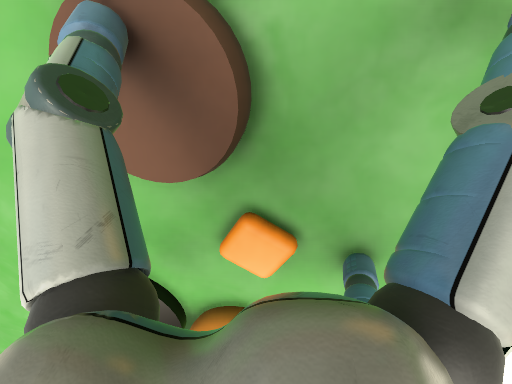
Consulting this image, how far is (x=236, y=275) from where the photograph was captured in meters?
0.228

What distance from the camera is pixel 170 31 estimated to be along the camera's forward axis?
0.368 feet

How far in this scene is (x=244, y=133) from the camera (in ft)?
0.520

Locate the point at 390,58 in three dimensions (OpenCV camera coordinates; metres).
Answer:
(0.063, -0.063, 0.127)

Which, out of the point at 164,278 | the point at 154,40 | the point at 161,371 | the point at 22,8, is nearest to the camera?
the point at 161,371

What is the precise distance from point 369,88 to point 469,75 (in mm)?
43

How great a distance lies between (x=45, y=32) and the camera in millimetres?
147

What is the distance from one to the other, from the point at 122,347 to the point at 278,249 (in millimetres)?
148

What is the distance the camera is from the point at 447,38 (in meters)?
0.119

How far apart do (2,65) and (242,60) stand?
151mm

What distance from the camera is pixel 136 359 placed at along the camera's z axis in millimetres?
39

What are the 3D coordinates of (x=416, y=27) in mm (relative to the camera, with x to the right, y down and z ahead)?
(71, -72, 119)

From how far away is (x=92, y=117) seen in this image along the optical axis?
0.222 ft

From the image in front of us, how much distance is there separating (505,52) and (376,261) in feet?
0.503

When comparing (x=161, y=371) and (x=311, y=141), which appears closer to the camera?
(x=161, y=371)

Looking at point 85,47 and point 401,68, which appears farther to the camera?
point 401,68

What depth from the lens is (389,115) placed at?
14.0cm

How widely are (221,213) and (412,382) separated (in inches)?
6.77

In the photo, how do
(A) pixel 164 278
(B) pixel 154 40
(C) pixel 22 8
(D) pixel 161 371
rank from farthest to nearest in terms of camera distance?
1. (A) pixel 164 278
2. (C) pixel 22 8
3. (B) pixel 154 40
4. (D) pixel 161 371

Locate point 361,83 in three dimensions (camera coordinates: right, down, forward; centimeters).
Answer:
(5.3, -5.4, 13.4)

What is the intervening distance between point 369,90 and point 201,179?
0.113 metres

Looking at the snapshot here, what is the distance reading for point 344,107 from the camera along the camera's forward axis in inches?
5.57

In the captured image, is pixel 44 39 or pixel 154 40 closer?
pixel 154 40
